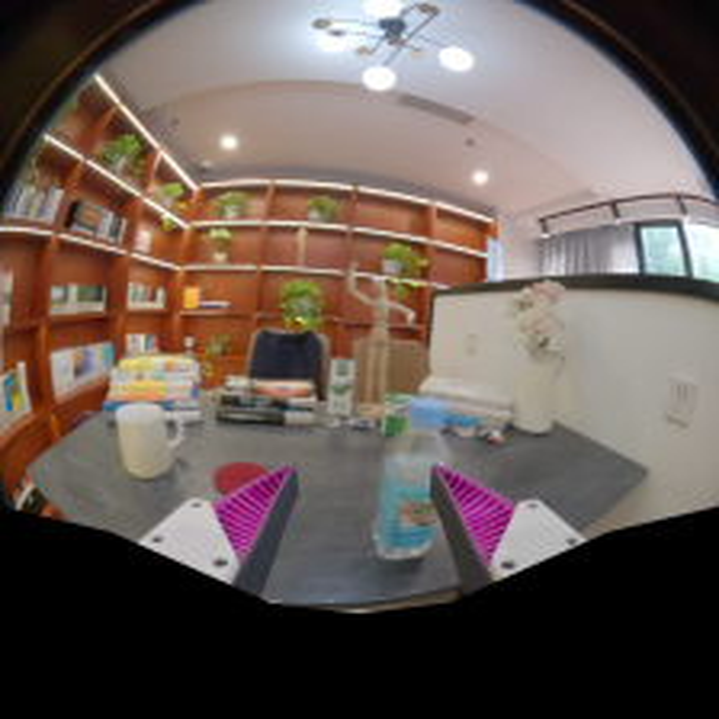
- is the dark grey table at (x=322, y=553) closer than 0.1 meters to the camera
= No.
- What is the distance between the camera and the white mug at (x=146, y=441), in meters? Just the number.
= 0.277
